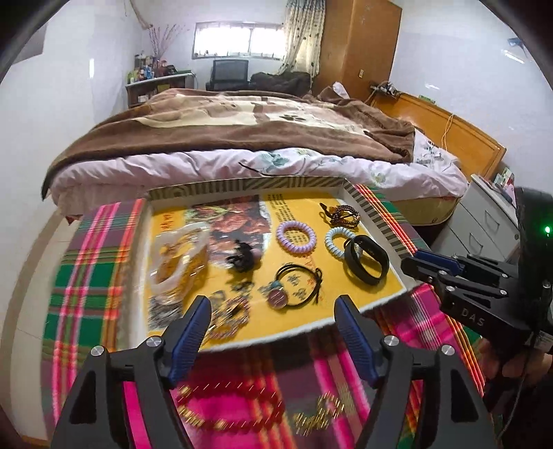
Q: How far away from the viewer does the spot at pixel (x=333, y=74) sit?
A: About 1.621 m
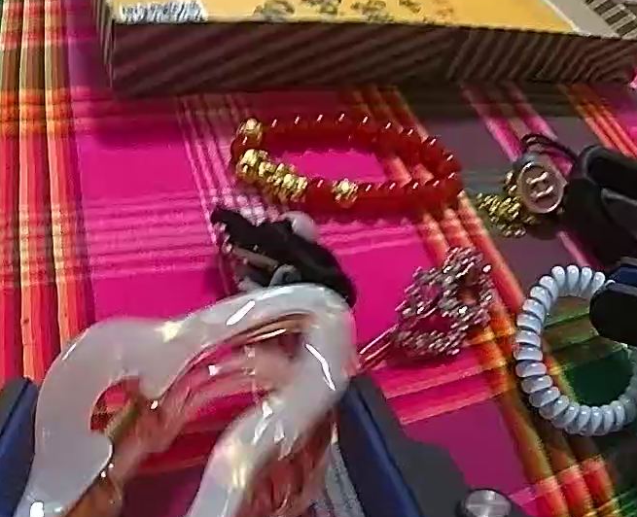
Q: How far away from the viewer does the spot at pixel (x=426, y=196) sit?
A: About 0.215 m
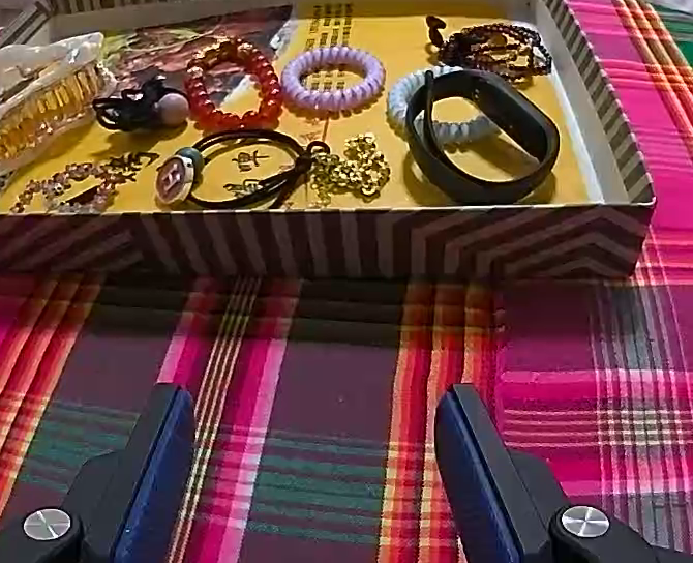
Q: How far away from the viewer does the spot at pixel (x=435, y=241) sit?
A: About 0.202 m
